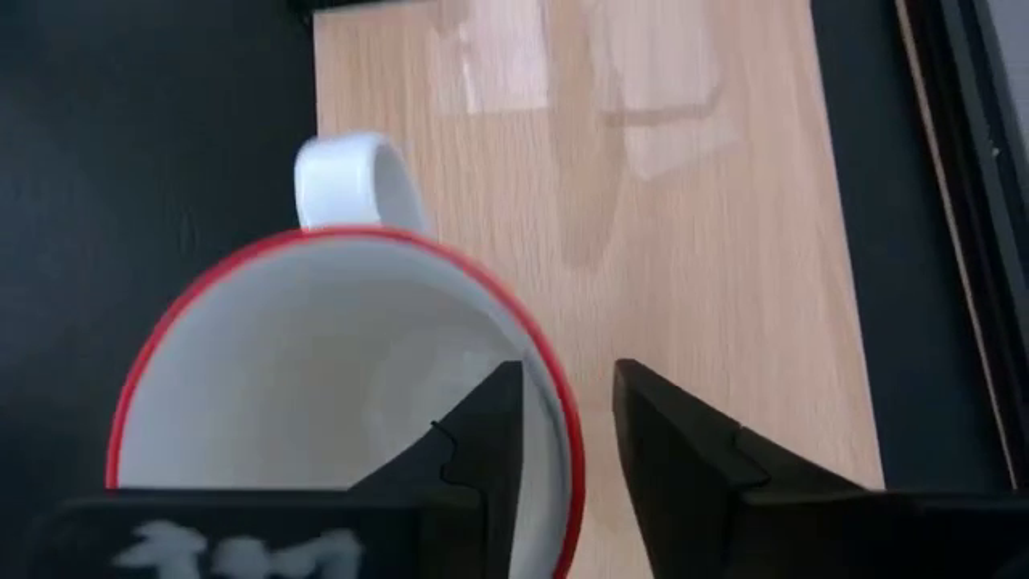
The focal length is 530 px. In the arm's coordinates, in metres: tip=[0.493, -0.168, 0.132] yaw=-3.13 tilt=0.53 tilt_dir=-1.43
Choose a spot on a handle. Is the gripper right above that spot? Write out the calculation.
Handle: pixel (357, 180)
Where the gripper would land: (567, 382)
Error right in the picture ≈ -0.044 m
Error up in the picture ≈ 0.042 m
Picture right, in the arm's axes = (cos(yaw), sin(yaw)) = (cos(-3.13), sin(-3.13)) = (-1.000, -0.012)
Picture up, in the arm's axes = (-sin(yaw), cos(yaw)) = (0.012, -1.000)
Move = error right * picture right + error up * picture up = -0.044 * (-1.000, -0.012) + 0.042 * (0.012, -1.000) = (0.045, -0.041) m
Goal = tip + move = (0.493, -0.168) + (0.045, -0.041) = (0.538, -0.209) m
Length of the move = sqrt(0.045^2 + (-0.041)^2) = 0.061 m
Lined up (within 0.02 m)? 0.061 >= 0.02, so no
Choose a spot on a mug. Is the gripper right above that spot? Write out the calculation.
Mug: pixel (323, 420)
Where the gripper would land: (567, 382)
Error right in the picture ≈ -0.062 m
Error up in the picture ≈ -0.010 m
Picture right, in the arm's axes = (cos(yaw), sin(yaw)) = (cos(-3.13), sin(-3.13)) = (-1.000, -0.012)
Picture up, in the arm's axes = (-sin(yaw), cos(yaw)) = (0.012, -1.000)
Move = error right * picture right + error up * picture up = -0.062 * (-1.000, -0.012) + (-0.010) * (0.012, -1.000) = (0.062, 0.011) m
Goal = tip + move = (0.493, -0.168) + (0.062, 0.011) = (0.555, -0.157) m
Length of the move = sqrt(0.062^2 + 0.011^2) = 0.063 m
Lined up (within 0.02 m)? 0.063 >= 0.02, so no
